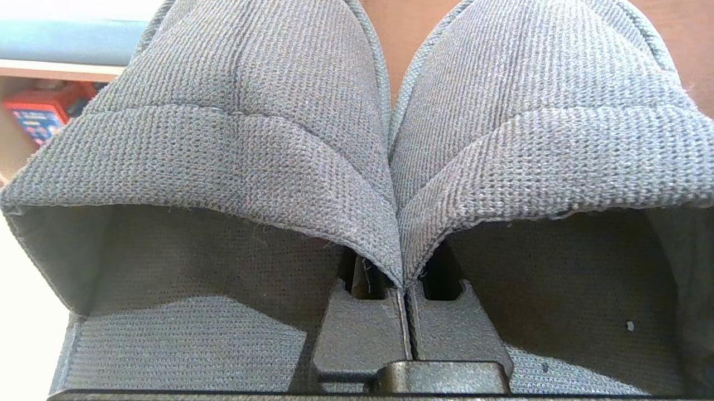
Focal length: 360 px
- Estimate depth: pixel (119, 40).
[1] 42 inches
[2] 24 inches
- 2
